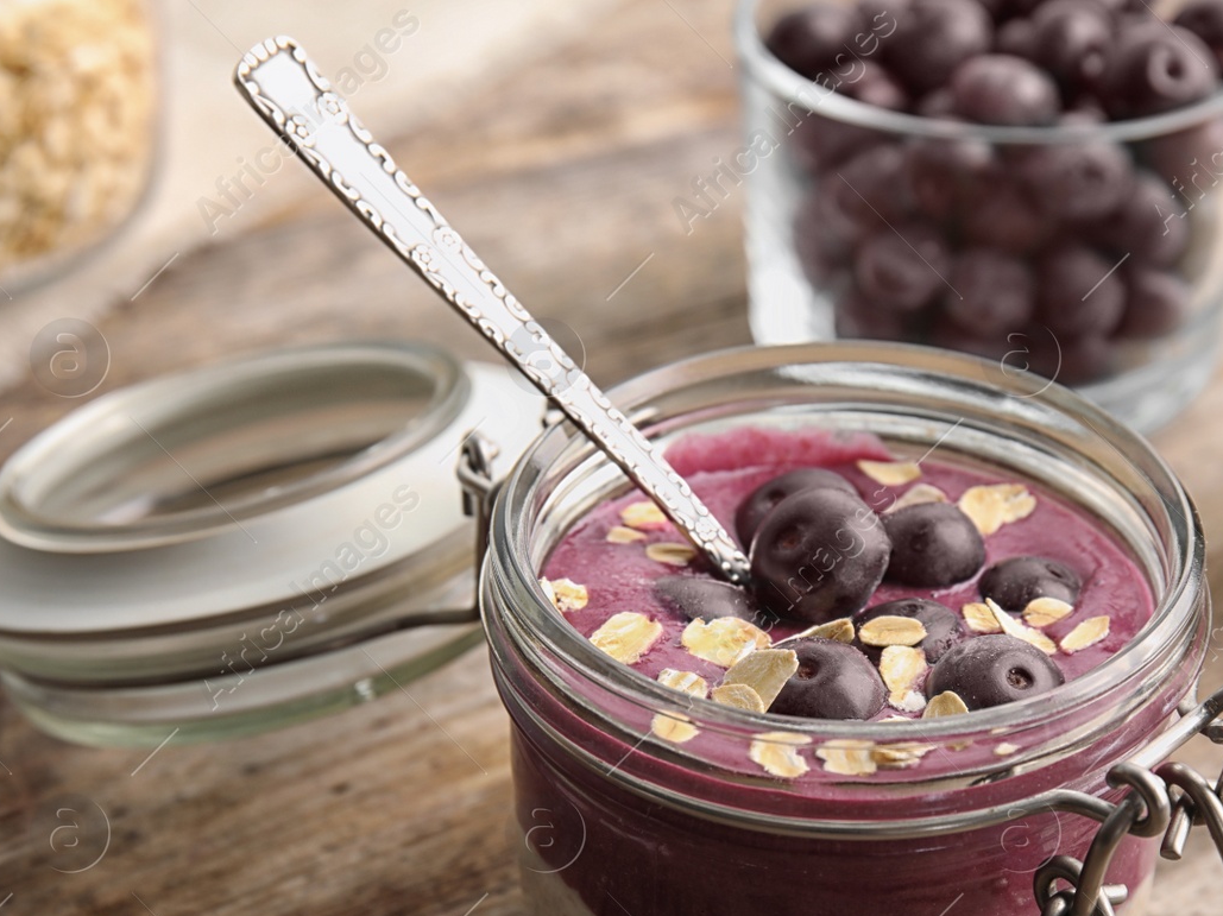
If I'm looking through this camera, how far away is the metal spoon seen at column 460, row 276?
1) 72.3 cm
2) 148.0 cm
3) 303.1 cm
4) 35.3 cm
4

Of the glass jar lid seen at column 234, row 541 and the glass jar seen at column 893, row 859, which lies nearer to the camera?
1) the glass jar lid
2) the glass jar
2

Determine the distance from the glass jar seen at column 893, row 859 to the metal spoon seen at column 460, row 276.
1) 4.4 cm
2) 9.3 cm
2

